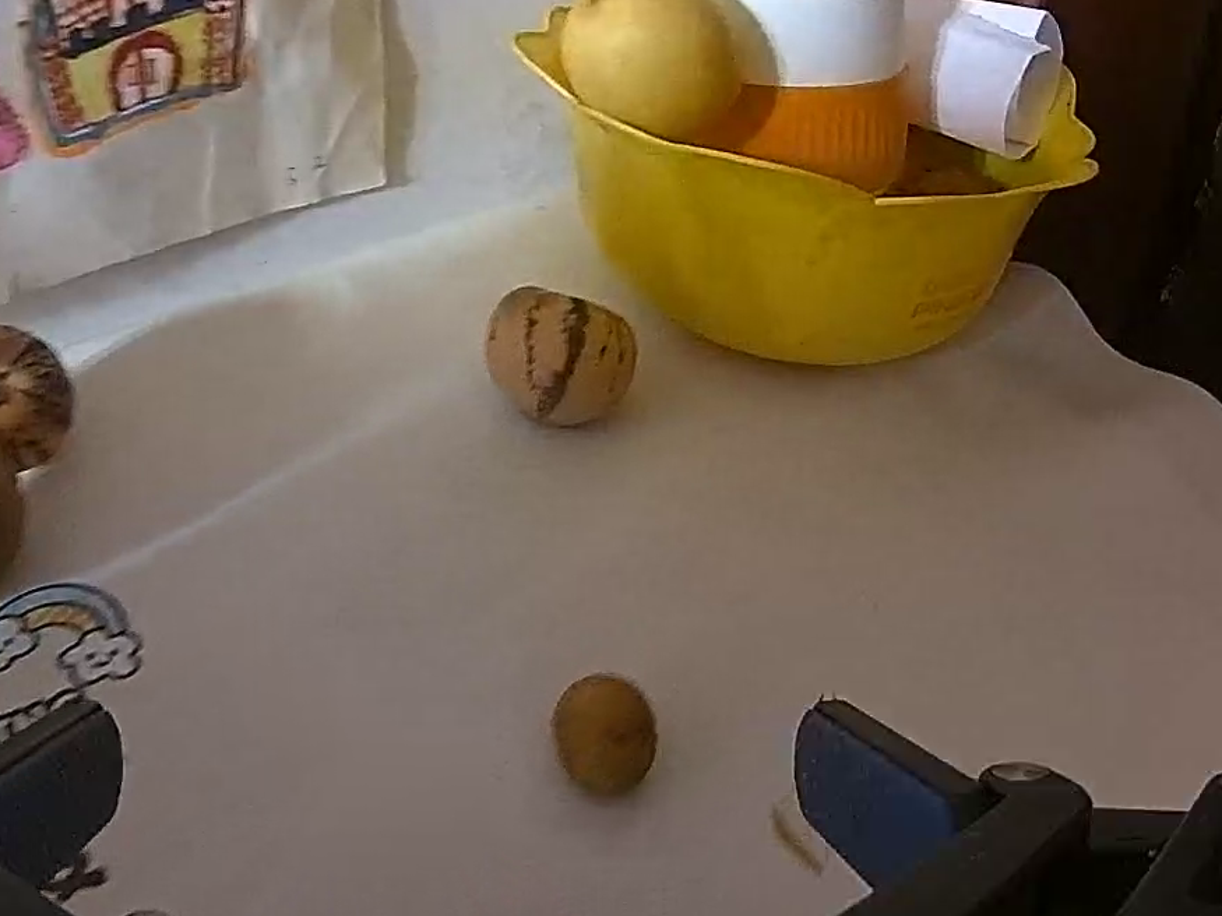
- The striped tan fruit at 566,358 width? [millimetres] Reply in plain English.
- 48 millimeters, roughly.
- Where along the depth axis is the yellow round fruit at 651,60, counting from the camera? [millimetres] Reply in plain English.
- Roughly 287 millimeters from the viewpoint.
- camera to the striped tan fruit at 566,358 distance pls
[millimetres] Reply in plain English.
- The camera is 324 millimeters from the striped tan fruit at 566,358.
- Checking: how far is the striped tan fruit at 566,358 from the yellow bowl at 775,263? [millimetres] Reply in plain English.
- About 74 millimeters apart.
